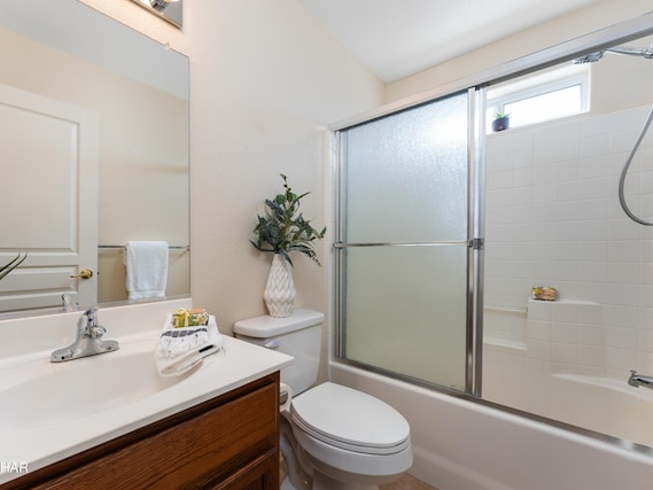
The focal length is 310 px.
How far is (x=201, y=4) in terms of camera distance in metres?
1.18

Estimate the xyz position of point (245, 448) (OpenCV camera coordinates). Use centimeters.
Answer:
(-19, 46, 68)

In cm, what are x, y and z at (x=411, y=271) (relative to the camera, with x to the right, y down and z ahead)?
(44, 14, 162)

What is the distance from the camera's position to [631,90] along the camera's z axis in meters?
1.73

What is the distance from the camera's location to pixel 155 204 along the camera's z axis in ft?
3.43

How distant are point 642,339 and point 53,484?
2386 mm

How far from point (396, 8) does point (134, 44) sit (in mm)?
1351

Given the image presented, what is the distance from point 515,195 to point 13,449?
2.46 metres

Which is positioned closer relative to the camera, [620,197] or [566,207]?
[620,197]

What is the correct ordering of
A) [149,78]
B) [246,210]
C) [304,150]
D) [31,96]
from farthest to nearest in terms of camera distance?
1. [304,150]
2. [246,210]
3. [149,78]
4. [31,96]

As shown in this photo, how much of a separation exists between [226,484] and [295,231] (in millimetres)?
1039

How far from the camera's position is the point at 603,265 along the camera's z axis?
1.79m

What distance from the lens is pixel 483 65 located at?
2020 mm

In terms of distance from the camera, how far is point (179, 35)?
1.12 metres

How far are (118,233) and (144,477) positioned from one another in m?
0.73

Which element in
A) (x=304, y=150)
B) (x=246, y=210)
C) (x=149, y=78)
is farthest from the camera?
(x=304, y=150)

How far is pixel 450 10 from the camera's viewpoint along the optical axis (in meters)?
1.70

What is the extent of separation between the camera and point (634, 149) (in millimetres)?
1591

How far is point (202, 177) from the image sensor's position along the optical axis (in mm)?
1185

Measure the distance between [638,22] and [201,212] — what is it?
5.28ft

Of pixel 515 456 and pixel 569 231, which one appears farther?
pixel 569 231

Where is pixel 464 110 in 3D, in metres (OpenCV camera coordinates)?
(0.62, -0.60, 1.40)

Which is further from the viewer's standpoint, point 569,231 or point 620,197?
point 569,231
